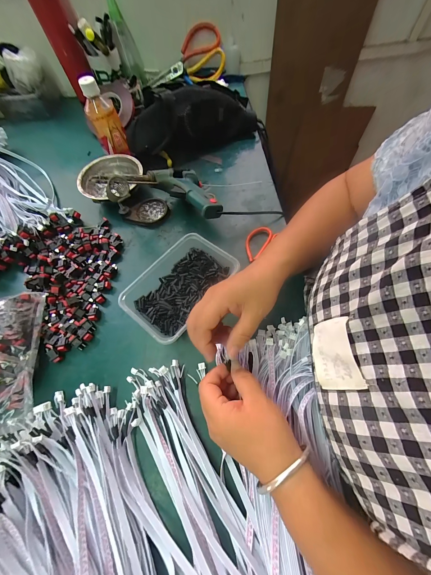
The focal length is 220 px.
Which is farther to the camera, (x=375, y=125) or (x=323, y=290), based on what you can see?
(x=375, y=125)

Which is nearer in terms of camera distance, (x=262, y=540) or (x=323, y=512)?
(x=323, y=512)

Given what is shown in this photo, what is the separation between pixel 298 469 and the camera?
0.556 ft

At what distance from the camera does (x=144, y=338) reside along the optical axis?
1.053ft

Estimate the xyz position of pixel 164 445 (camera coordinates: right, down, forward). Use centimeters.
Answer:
(-6.2, 19.4, 25.5)

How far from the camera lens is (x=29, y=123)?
2.100ft

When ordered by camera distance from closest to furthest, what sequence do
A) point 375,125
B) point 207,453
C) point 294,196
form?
point 207,453 → point 375,125 → point 294,196

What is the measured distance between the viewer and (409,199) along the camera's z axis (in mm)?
176

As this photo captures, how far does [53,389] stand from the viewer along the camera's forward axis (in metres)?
0.298

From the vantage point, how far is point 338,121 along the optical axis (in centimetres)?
72.5

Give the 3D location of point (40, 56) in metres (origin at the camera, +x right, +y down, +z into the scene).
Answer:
(-0.438, -0.573, 0.587)

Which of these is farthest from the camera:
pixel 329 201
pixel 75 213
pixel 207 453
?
pixel 75 213

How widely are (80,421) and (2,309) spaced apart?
195 millimetres

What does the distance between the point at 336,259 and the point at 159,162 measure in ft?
1.433

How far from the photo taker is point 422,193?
168mm

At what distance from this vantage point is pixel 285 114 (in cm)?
73.8

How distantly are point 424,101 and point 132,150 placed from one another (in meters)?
0.835

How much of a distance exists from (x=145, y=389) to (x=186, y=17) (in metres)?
0.800

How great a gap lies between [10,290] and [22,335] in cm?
14.1

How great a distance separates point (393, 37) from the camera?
577 millimetres

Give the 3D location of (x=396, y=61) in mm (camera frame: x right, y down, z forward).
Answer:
(461, -571, 585)

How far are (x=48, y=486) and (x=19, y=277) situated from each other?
334 mm

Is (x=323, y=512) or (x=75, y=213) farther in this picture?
(x=75, y=213)
